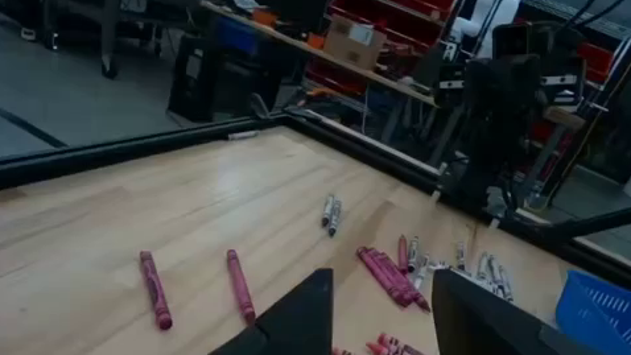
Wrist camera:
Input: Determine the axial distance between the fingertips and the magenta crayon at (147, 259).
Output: about 8.1 in
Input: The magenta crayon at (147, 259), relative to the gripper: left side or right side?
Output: left
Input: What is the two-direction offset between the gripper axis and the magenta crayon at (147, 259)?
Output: 6.6 in to the left and 3.6 in down
